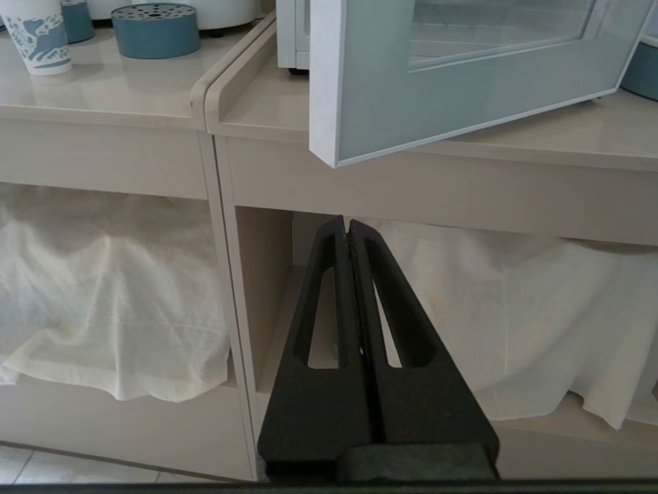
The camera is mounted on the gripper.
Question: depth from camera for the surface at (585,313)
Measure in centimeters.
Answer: It's about 66.8 centimeters away.

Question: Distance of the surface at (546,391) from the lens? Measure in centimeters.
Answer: Close to 74.7 centimeters.

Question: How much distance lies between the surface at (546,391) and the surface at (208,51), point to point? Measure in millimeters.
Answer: Best guess: 749 millimeters.

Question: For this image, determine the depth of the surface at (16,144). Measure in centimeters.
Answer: It's about 51.1 centimeters away.

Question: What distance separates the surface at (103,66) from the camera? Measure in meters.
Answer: Estimated at 0.591 meters.

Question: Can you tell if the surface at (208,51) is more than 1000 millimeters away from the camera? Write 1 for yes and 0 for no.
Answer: 0

